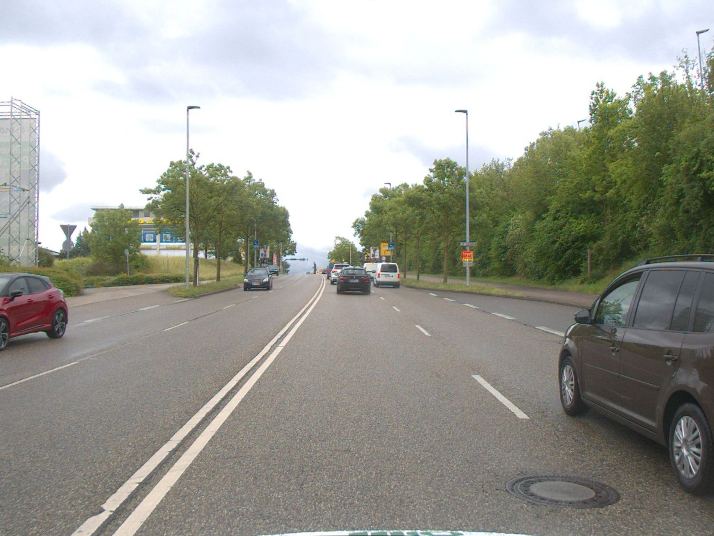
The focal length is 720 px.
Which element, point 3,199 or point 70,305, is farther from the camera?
point 3,199

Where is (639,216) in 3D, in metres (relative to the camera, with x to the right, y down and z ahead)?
(13.88, -2.42, 35.19)

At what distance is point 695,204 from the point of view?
2324cm

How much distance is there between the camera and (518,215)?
180 ft

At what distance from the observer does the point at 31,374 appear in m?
10.9

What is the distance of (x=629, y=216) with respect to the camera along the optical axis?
3484 cm

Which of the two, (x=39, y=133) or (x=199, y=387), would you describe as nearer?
(x=199, y=387)

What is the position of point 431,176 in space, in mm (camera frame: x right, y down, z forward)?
(4892, -5730, 47208)

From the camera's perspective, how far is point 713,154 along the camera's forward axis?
21949 mm

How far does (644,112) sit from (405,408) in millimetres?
25557

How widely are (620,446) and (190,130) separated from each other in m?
38.8

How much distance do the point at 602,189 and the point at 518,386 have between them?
3038 cm

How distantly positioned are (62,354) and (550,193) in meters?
34.7

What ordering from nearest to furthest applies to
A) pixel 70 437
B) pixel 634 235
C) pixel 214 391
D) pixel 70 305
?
pixel 70 437, pixel 214 391, pixel 70 305, pixel 634 235

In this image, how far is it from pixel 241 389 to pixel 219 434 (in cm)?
222

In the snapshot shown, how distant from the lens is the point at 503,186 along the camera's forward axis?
58.4m

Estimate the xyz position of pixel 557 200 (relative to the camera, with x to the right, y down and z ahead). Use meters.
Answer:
(11.17, -3.56, 39.94)

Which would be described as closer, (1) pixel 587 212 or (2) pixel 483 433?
(2) pixel 483 433

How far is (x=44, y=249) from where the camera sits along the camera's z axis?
4595 centimetres

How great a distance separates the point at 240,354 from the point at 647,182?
975 inches

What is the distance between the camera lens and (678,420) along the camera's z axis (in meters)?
5.30

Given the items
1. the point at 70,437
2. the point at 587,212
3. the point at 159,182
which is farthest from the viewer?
the point at 159,182

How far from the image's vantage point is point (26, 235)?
135 feet
